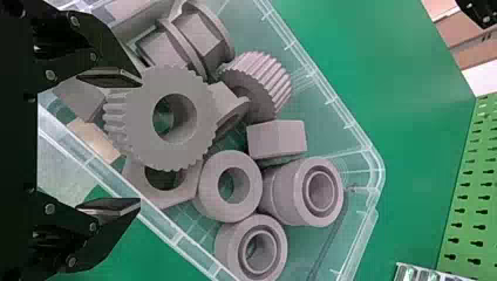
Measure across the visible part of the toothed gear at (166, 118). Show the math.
Real size ≈ 10.5 cm
Opposite edges: (118, 149), (208, 92)
Apparent size = √((208 − 118)² + (149 − 92)²) = 107 px
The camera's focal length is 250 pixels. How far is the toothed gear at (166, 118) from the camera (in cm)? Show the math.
Depth = focal length × real size ÷ apparent size = 250 × 10.5 ÷ 107 = 24.5 cm
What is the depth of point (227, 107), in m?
0.320
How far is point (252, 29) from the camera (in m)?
0.346
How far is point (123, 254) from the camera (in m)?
0.312
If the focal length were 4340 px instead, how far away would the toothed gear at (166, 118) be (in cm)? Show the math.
Depth = focal length × real size ÷ apparent size = 4340 × 10.5 ÷ 107 = 425.9 cm
